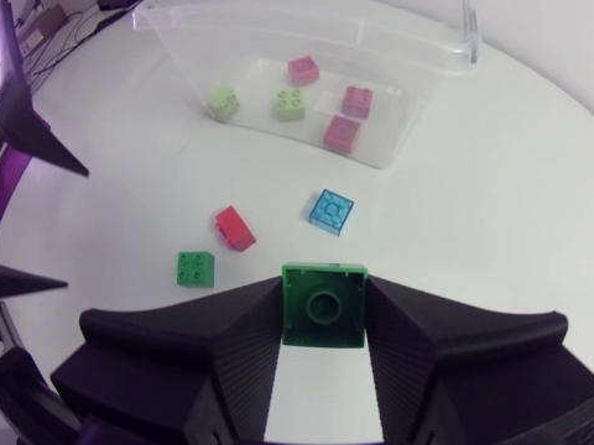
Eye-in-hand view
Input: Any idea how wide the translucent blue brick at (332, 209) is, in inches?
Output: 1.2 in
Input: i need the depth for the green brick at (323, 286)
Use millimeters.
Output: 98 mm
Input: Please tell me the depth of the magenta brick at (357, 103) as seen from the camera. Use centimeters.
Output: 21.1 cm
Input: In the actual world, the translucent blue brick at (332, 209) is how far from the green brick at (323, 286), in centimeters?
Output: 16.3 cm
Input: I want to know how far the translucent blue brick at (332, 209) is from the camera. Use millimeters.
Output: 258 mm
